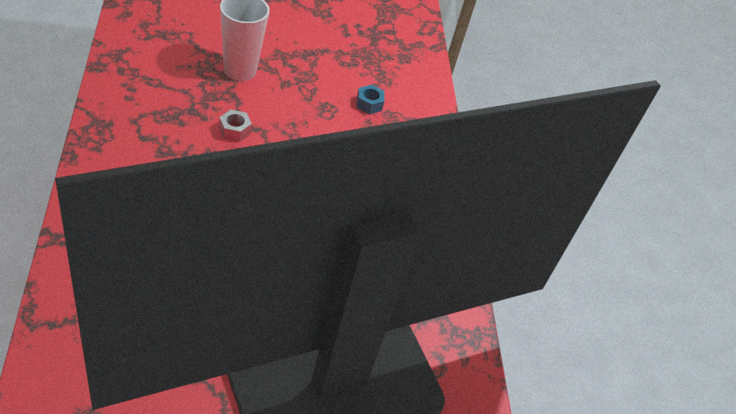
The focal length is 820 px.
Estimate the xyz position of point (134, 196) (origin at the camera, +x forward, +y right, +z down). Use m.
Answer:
(0.562, -0.161, -0.007)

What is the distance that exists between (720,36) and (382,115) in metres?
1.905

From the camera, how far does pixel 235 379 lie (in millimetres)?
873

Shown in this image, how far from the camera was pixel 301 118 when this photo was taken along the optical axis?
1170mm

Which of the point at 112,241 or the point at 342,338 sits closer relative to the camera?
the point at 112,241

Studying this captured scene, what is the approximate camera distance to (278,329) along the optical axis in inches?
30.61

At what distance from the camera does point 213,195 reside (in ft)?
1.944

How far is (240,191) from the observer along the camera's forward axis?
602 millimetres

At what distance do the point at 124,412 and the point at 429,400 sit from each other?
0.323 m

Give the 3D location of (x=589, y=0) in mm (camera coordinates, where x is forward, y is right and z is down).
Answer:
(2678, 726, -678)

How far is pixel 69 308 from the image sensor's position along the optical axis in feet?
2.968

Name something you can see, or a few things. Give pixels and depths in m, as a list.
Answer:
- cup (242, 36): 1.129 m
- nut (235, 131): 1.103 m
- monitor (330, 250): 0.709 m

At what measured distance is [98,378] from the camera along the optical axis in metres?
0.719

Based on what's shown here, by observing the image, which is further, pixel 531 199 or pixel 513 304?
pixel 513 304

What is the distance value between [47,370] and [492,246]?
0.479 metres

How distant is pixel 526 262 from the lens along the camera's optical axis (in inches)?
34.52

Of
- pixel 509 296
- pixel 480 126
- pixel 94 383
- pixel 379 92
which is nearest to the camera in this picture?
pixel 480 126

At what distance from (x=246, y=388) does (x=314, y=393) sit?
0.236 feet
